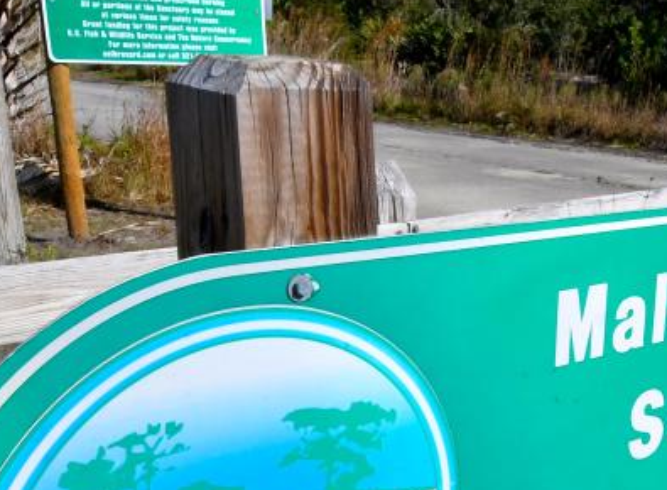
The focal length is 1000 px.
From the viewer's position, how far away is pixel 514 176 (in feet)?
33.3

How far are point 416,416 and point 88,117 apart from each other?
12.0 meters

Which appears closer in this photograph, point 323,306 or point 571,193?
point 323,306

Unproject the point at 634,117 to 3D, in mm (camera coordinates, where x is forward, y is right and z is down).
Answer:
(13977, 4274, -1830)

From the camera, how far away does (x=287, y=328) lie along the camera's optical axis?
1.11m

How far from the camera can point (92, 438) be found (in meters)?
1.01

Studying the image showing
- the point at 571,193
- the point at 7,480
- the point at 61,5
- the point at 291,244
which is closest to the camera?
the point at 7,480

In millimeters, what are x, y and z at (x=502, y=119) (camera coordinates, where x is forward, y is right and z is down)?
(15125, 2562, -1898)

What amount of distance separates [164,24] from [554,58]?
1251 centimetres

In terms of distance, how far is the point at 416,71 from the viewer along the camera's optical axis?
1767 cm

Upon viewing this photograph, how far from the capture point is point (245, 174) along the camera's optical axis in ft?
3.72

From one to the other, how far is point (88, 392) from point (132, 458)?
83 millimetres

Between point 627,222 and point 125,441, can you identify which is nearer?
point 125,441

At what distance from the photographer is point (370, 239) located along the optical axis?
1188 millimetres

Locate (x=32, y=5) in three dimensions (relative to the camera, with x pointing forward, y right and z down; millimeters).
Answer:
(10166, -2731, -2197)

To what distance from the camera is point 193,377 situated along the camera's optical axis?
1060mm

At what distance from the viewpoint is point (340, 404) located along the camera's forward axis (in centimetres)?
116

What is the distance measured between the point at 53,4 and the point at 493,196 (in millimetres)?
4056

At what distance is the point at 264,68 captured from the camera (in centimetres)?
114

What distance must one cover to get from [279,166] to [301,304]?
0.16 meters

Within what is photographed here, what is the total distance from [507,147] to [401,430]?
11.8 metres

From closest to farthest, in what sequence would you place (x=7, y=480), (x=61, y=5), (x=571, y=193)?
1. (x=7, y=480)
2. (x=61, y=5)
3. (x=571, y=193)

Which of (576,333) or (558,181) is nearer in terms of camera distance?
(576,333)
